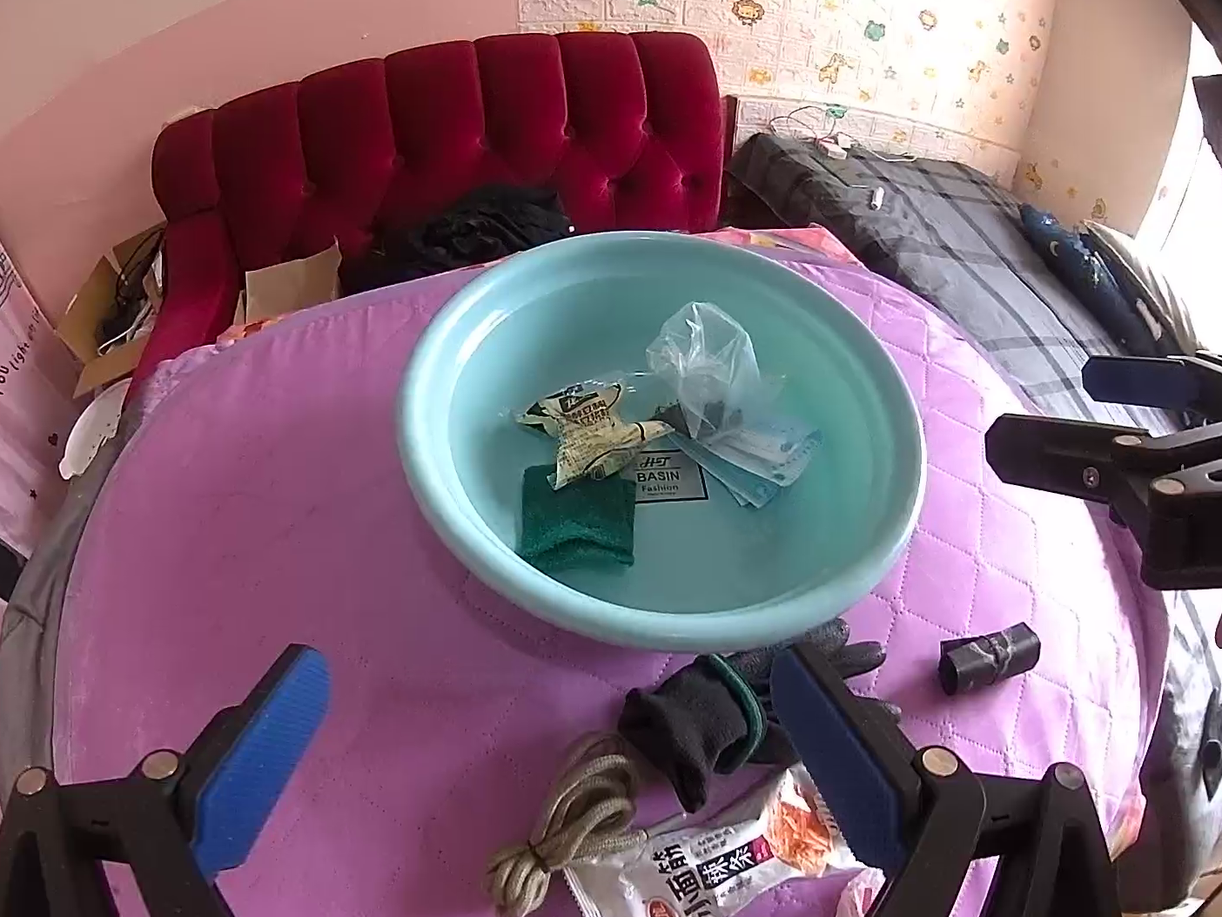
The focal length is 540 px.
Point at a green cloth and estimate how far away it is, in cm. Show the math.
Position in the image: (580, 523)
Edges: (521, 517), (633, 522)
Span in the image = √((633 - 521)² + (522 - 517)²) = 112 px
True span ≈ 6.5 cm
Distance = focal length × true span / span in the image = 540 × 6.5 / 112 = 31.3 cm
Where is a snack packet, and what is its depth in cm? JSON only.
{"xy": [653, 900], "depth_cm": 19.0}
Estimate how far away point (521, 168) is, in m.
0.960
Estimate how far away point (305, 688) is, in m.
0.099
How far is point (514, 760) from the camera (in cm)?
24.7
